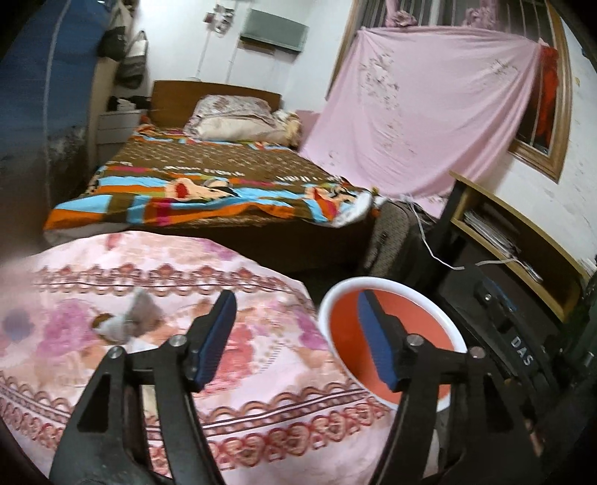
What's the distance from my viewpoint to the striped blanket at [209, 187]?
81.8 cm
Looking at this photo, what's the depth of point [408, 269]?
76.5 cm
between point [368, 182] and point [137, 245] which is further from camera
point [368, 182]
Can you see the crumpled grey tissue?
yes
